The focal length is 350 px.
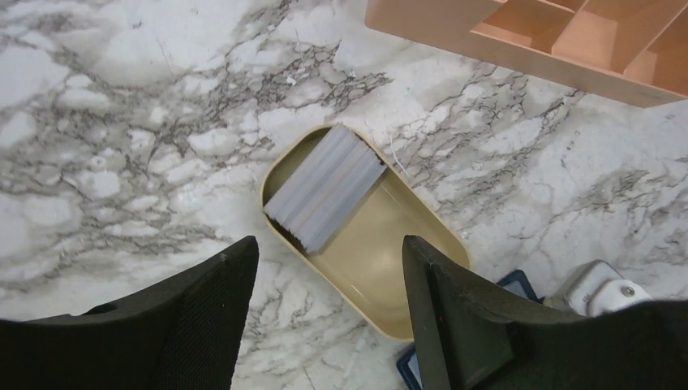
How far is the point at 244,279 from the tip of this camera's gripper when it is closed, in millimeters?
39

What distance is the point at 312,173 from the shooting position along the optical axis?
25.4cm

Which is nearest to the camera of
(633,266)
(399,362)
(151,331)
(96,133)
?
(151,331)

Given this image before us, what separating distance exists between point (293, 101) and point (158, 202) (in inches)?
5.52

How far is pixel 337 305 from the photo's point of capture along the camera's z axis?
319 millimetres

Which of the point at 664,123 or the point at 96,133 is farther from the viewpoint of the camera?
the point at 664,123

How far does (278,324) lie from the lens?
30.9 cm

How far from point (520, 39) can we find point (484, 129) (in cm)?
8.8

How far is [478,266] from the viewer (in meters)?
0.346

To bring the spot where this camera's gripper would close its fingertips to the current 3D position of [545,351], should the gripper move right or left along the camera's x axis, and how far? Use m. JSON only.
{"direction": "right", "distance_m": 0.035}

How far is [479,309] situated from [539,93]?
1.154ft

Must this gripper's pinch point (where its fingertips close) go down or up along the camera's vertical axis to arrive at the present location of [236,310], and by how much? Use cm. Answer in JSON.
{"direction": "down", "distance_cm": 1.9}

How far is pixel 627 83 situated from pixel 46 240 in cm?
52.4

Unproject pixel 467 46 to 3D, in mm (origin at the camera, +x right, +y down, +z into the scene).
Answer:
(109, -139, 318)

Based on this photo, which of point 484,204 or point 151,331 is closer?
point 151,331

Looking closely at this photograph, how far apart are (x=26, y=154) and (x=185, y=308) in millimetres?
286

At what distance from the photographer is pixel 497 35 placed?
32.4cm

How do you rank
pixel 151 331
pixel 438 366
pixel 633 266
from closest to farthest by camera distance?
pixel 151 331 → pixel 438 366 → pixel 633 266

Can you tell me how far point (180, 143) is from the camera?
0.945 feet

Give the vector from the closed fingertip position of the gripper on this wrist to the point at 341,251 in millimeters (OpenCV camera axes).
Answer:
(2, 28, 166)

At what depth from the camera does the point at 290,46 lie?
0.995 feet

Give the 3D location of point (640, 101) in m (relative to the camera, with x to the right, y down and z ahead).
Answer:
(0.306, -0.103, 0.363)

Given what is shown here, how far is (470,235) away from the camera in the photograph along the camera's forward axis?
0.343m

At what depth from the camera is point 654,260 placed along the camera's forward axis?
0.390 meters

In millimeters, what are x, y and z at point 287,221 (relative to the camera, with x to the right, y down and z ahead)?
(-43, 16, 251)

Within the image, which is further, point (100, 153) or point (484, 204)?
point (484, 204)

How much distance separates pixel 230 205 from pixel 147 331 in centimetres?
24.1
